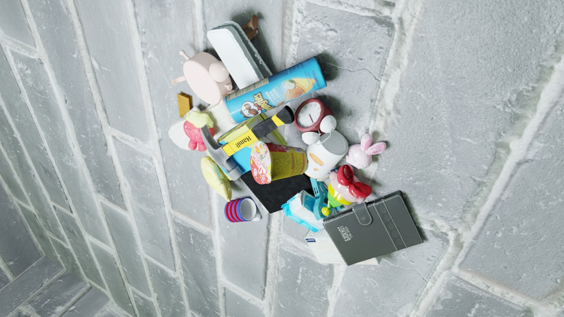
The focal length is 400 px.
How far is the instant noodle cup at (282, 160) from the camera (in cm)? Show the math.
Edges: (250, 162), (307, 162)
Real span across the line of sight ≈ 13.7 cm
Span in pixels = 307 − 250 = 57 px
Depth = focal length × real span ÷ span in pixels = 400 × 13.7 ÷ 57 = 96.1 cm
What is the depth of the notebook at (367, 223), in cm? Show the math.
Edges: (333, 243), (411, 215)
Real span across the line of sight ≈ 20.9 cm
Span in pixels = √((411 − 333)² + (243 − 215)²) = 83 px
Depth = focal length × real span ÷ span in pixels = 400 × 20.9 ÷ 83 = 100.7 cm
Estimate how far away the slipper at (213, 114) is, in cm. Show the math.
Edges: (173, 142), (227, 109)
Real span across the line of sight ≈ 18.5 cm
Span in pixels = √((227 − 173)² + (142 − 109)²) = 63 px
Depth = focal length × real span ÷ span in pixels = 400 × 18.5 ÷ 63 = 117.5 cm
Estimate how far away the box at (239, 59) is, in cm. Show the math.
Edges: (220, 25), (256, 82)
Real span across the line of sight ≈ 15.7 cm
Span in pixels = √((256 − 220)² + (82 − 25)²) = 67 px
Depth = focal length × real span ÷ span in pixels = 400 × 15.7 ÷ 67 = 93.7 cm
